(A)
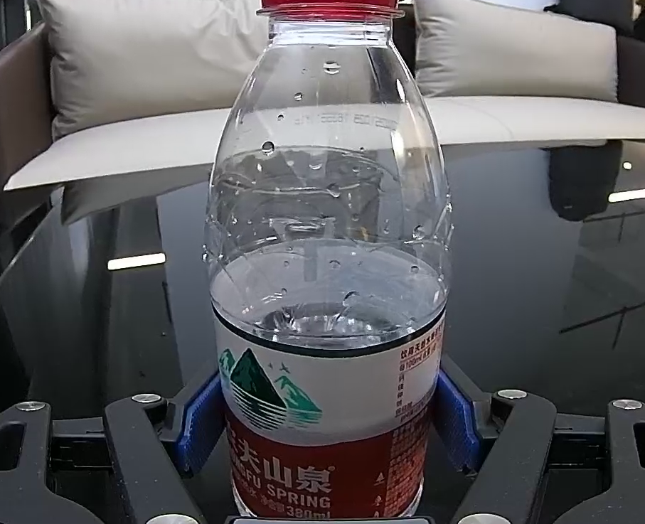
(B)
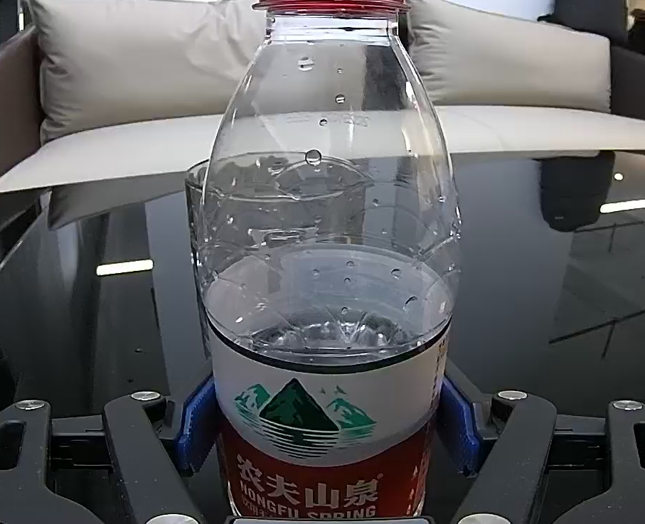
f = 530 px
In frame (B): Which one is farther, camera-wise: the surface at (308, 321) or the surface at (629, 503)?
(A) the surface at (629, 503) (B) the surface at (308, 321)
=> B
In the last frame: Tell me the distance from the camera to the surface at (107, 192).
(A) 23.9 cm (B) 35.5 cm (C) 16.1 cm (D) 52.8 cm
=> D
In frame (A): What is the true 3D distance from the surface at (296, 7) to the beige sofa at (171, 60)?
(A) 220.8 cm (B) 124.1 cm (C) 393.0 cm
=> B
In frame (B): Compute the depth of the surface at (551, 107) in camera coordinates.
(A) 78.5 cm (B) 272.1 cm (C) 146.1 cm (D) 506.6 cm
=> C
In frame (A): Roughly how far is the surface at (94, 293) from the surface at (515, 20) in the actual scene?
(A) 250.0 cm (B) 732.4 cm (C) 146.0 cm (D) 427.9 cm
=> C
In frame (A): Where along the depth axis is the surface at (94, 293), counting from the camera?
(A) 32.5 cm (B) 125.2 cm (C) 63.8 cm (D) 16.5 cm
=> A
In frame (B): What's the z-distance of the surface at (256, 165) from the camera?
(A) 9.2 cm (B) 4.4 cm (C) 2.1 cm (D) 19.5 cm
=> A
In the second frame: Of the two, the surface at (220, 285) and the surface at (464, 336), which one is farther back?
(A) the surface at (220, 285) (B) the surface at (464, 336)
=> B
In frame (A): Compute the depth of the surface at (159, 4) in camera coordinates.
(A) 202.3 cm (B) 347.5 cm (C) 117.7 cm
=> C
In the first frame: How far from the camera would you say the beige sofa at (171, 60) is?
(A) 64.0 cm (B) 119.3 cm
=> B
